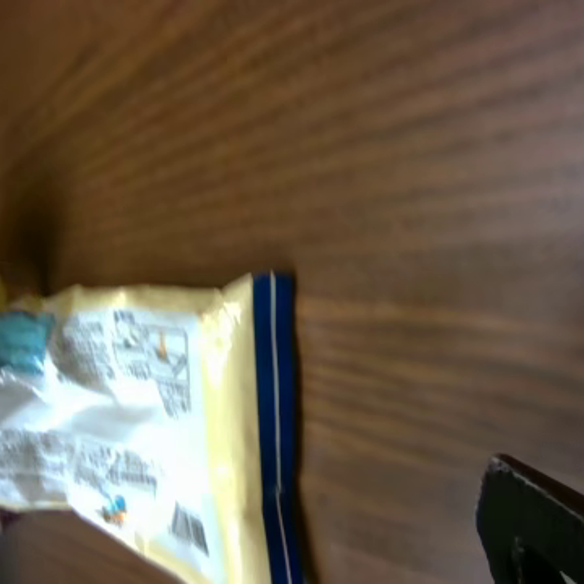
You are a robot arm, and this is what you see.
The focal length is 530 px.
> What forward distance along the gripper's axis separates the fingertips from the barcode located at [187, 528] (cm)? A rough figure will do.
In the gripper's forward direction, the gap from the tips to the barcode located at [187, 528] measures 8cm.
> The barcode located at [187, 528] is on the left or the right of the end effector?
With respect to the fingers, the barcode located at [187, 528] is located on the left.
